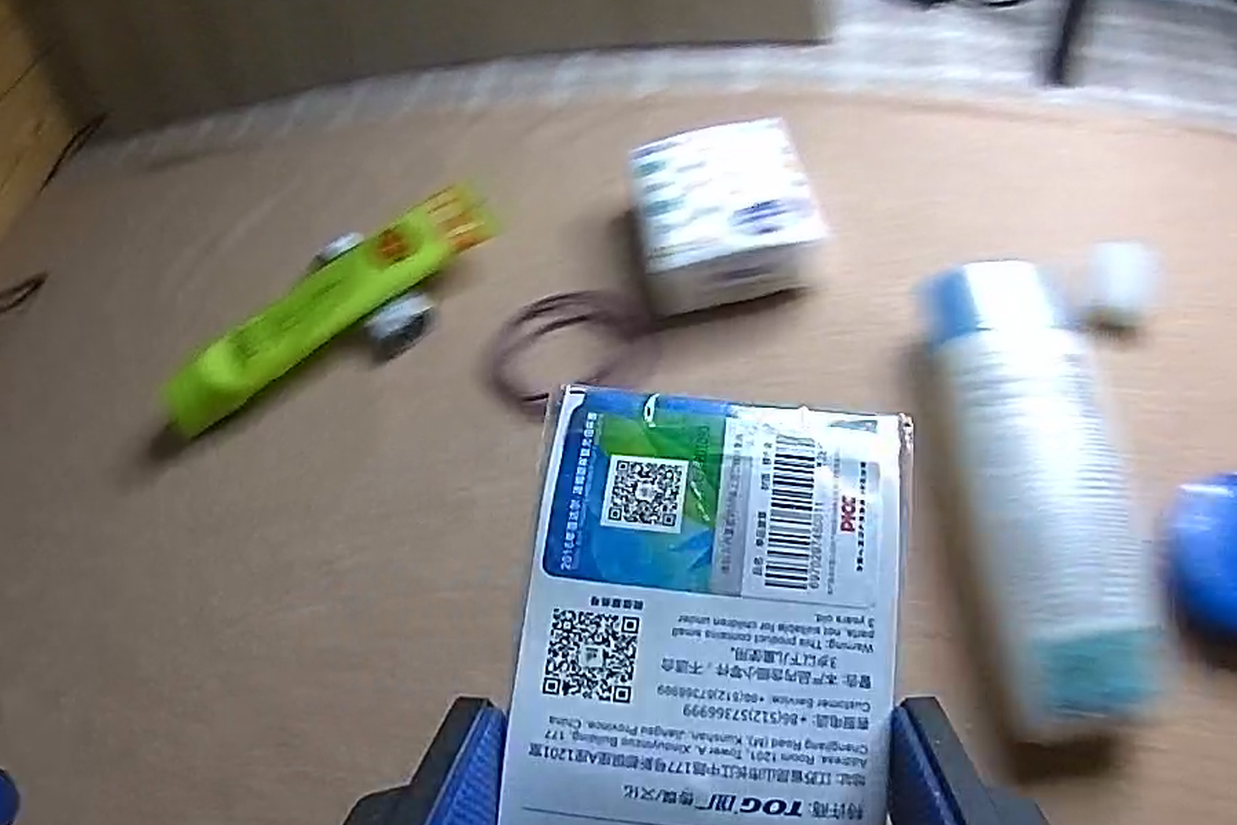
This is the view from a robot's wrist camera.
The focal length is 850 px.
What's the minimum gripper opening that fits around the box near 729,215 in mm? No need to be exact.
Answer: 63
Which is the more faraway one, the white bottle near 1066,576 or the box near 729,215?
Answer: box
